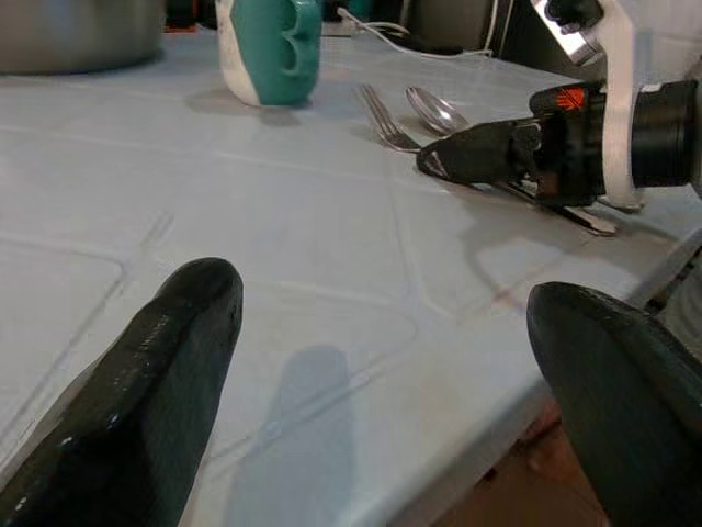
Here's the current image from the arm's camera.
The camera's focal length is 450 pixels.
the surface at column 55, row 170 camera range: 24 centimetres.
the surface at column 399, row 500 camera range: 11 centimetres.
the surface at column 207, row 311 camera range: 8 centimetres.
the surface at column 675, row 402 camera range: 6 centimetres.
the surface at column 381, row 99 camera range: 41 centimetres.
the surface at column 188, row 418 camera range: 7 centimetres.
